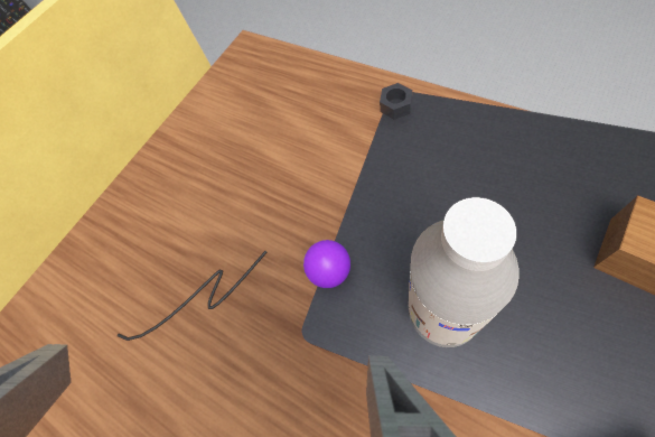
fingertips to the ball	22 cm
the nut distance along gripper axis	36 cm
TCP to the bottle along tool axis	10 cm
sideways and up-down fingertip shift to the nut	10 cm to the right, 7 cm up
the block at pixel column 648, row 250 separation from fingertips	31 cm
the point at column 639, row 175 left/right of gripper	Right
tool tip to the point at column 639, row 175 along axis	26 cm
